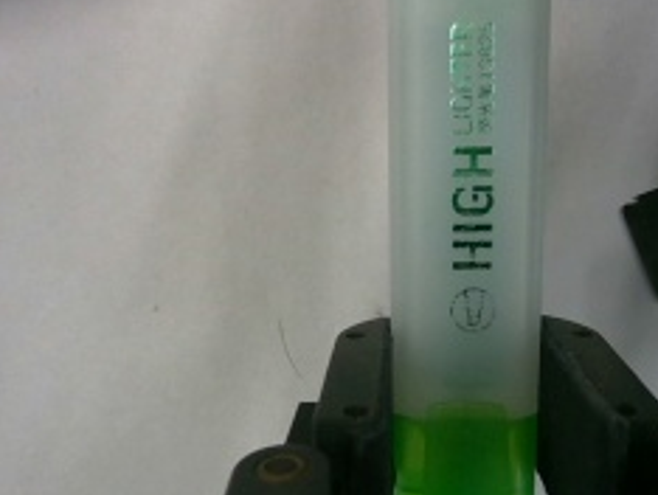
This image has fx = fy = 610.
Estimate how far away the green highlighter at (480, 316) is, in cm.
8.4
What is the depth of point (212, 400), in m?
0.146
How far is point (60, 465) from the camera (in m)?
0.140
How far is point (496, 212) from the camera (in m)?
0.078
